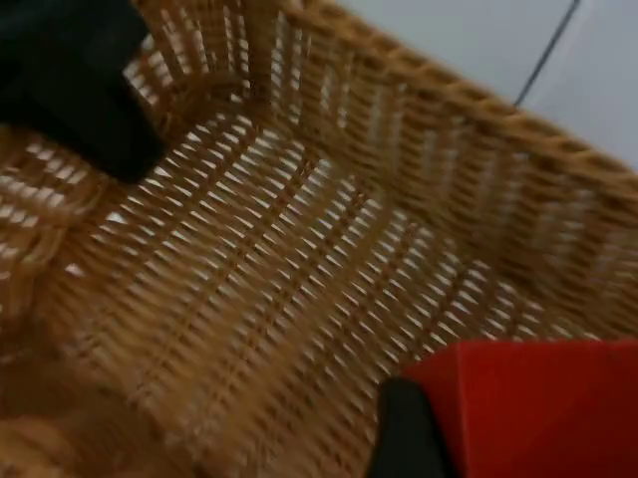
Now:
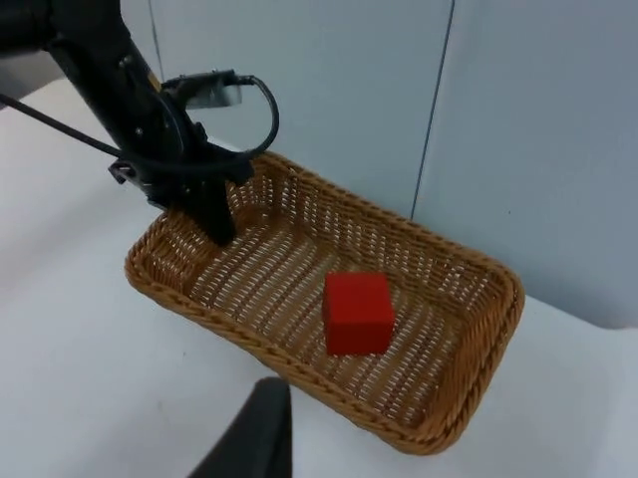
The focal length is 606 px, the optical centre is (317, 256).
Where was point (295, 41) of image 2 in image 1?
out of view
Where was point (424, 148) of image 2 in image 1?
[534, 79]
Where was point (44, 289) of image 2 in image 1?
out of view
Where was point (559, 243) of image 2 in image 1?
out of view
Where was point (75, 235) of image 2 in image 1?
out of view
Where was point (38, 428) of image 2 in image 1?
out of view
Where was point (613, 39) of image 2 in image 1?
out of view
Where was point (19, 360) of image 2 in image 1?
out of view
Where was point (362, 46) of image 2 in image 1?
out of view
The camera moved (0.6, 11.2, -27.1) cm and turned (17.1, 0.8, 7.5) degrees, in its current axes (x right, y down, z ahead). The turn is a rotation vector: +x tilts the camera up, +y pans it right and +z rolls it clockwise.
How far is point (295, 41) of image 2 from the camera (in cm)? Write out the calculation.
Match in image 1: out of view, so can't triangulate
Depth ≈ 69.8 cm
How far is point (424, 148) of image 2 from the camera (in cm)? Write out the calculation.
Match in image 1: (534, 79)
Lens distortion: small
Without the rotation = (534, 79) rotated by (-17.1, -0.8, -7.5) degrees = (503, 240)
Parallax in y = 240 - 148 = 92 px
Pixels from centre = 240 - 256 = -16 px
Depth = (focal length * move down - pixels from centre * move ahead) / parallax = (606 * 11.2 - (-16) * (-27.1)) / 92 = (6787.2 - 433.6) / 92 = 6353.6 / 92 = 69.1 cm
